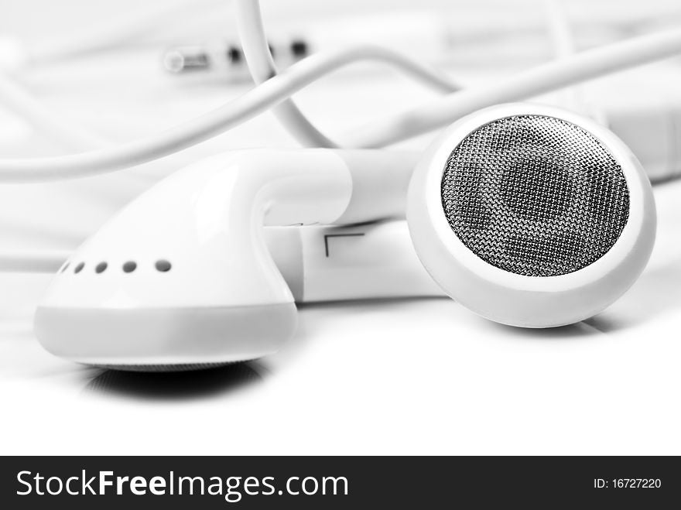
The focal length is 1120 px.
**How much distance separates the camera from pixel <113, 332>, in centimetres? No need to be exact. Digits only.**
7

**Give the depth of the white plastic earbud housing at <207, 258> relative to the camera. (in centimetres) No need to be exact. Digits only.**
7

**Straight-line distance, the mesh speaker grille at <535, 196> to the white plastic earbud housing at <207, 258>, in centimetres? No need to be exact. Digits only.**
2

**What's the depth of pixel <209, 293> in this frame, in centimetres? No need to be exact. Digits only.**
7

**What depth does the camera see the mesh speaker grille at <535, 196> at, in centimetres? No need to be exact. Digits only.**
8

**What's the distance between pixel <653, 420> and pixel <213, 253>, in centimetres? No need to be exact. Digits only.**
3

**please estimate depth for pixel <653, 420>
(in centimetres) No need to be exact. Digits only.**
6

